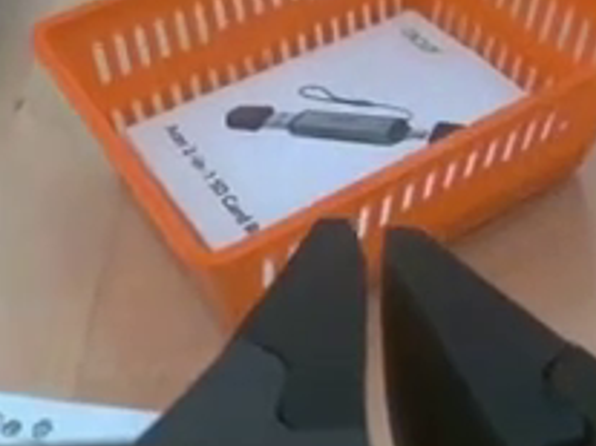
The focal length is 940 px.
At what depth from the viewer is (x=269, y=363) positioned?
7.1 cm

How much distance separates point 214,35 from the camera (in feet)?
0.996

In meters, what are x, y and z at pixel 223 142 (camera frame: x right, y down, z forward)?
(-0.023, -0.026, 0.294)

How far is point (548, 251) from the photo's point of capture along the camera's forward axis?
0.279 metres

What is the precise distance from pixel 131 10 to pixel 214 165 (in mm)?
55

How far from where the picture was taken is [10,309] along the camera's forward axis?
275 millimetres

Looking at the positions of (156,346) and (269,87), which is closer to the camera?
(156,346)

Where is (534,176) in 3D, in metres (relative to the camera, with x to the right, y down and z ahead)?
(0.070, -0.014, 0.279)

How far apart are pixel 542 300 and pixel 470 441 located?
20.0 cm

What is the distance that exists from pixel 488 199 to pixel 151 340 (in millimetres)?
103

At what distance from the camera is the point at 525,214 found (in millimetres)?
289

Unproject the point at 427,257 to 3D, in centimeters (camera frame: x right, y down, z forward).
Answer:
(1.3, 0.3, 9.4)

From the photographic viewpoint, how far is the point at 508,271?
0.275m

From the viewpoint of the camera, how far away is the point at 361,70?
314mm

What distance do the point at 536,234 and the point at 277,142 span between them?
8.4 centimetres

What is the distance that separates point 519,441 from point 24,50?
1.080 feet

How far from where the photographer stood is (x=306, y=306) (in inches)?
3.20

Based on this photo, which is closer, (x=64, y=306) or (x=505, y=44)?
(x=64, y=306)

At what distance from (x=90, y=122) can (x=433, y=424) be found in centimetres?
18.2

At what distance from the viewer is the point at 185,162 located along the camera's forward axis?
11.40 inches
